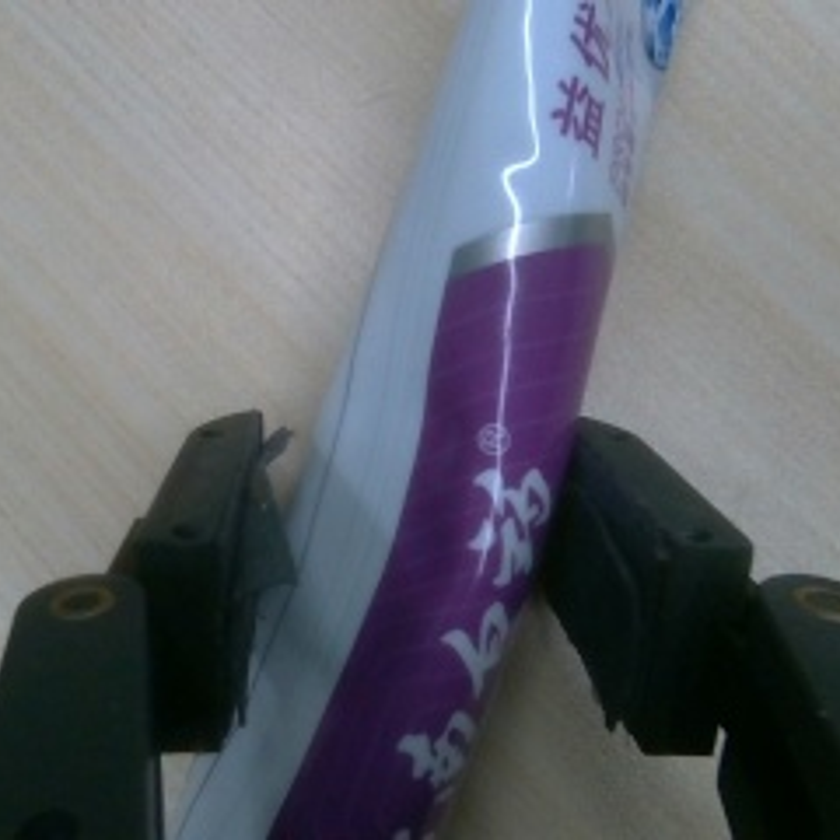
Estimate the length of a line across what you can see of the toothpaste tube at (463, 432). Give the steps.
Real span ≈ 2.8 cm
Endpoints: (332, 385), (563, 468)
Span in the image = √((563 - 332)² + (468 - 385)²) = 245 px
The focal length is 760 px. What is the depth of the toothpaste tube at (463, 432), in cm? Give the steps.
Distance from the camera = focal length × real span / span in the image = 760 × 2.8 / 245 = 8.7 cm
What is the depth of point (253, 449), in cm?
8.8
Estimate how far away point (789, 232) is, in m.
0.115
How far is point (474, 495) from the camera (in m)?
0.078
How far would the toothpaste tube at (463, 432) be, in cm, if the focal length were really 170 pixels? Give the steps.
Distance from the camera = focal length × real span / span in the image = 170 × 2.8 / 245 = 1.9 cm
